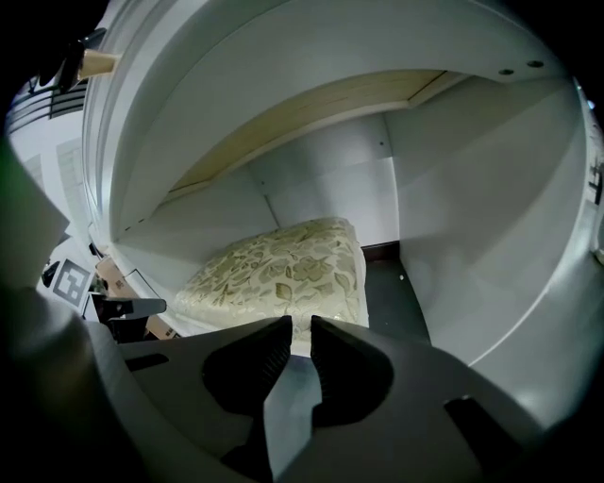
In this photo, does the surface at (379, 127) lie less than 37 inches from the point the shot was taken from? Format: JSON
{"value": true}
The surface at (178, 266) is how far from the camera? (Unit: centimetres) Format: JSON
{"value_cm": 29.2}
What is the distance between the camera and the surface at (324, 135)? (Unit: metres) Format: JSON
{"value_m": 0.451}
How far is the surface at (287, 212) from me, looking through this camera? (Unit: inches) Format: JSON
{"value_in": 26.1}
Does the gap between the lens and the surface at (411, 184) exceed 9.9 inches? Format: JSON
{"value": true}
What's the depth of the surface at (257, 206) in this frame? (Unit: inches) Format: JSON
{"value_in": 23.7}
